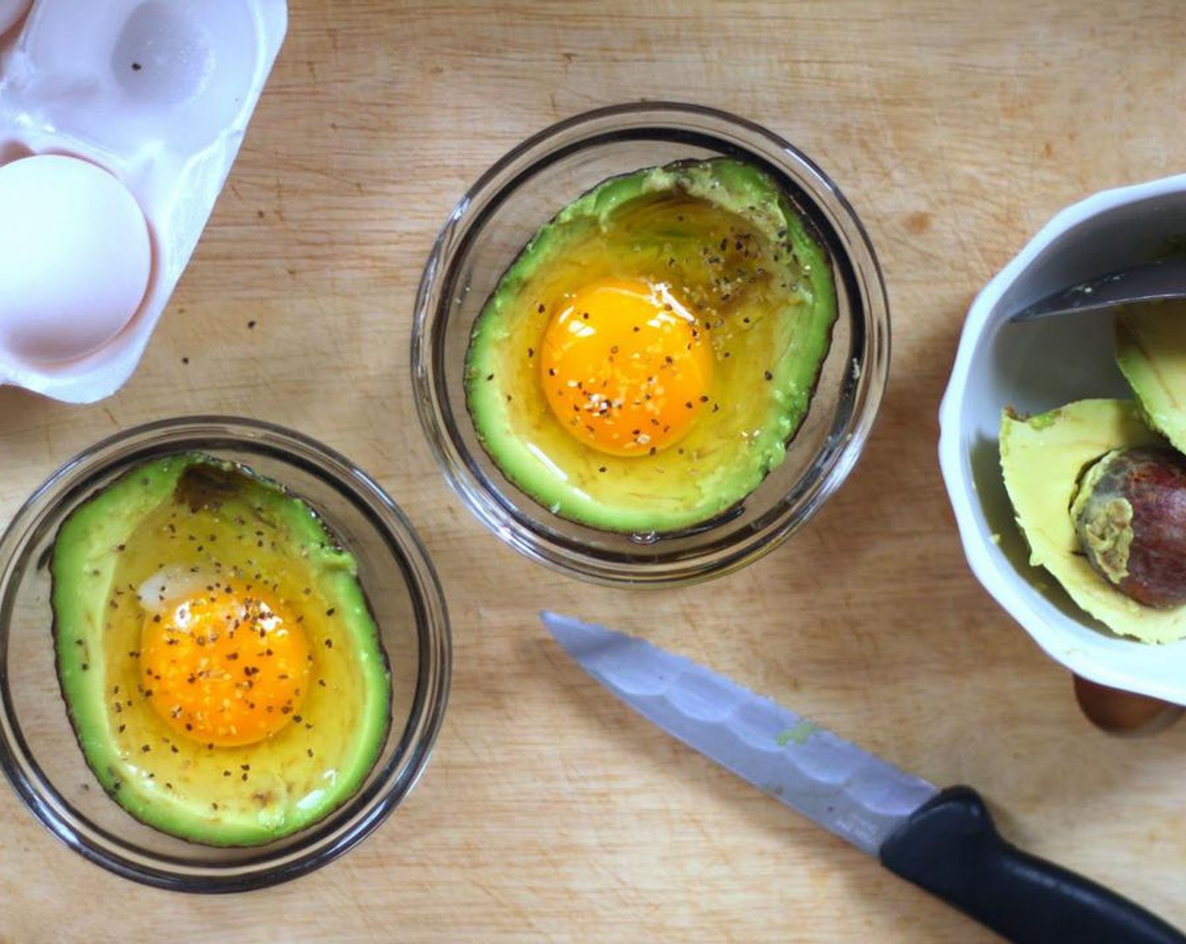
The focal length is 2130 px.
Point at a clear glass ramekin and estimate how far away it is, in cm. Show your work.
Position in the image: (504, 238)
Endpoints: (494, 166), (803, 522)
Size in pixels = sqrt((803 - 494)^2 + (522 - 166)^2) = 471 px
Actual size: about 9.9 cm
Depth = focal length * actual size / size in pixels = 2130 * 9.9 / 471 = 44.8 cm
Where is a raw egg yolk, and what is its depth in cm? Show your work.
Position in the image: (625, 367)
Endpoints: (589, 285), (662, 447)
Size in pixels = sqrt((662 - 589)^2 + (447 - 285)^2) = 178 px
Actual size: about 3.7 cm
Depth = focal length * actual size / size in pixels = 2130 * 3.7 / 178 = 44.3 cm
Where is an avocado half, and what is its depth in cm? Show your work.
Position in the image: (200, 557)
Endpoints: (136, 468), (292, 831)
Size in pixels = sqrt((292 - 136)^2 + (831 - 468)^2) = 395 px
Actual size: about 8.2 cm
Depth = focal length * actual size / size in pixels = 2130 * 8.2 / 395 = 44.2 cm
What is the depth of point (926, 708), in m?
0.468
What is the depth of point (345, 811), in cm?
45.4
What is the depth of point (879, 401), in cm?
44.5
